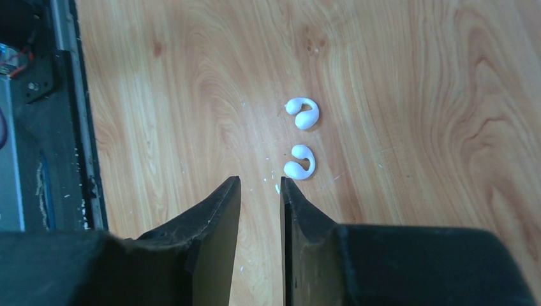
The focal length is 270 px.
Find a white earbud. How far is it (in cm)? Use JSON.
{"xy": [307, 118], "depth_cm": 21.4}
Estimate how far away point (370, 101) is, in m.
0.21
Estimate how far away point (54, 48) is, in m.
0.36
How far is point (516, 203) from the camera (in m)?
0.17
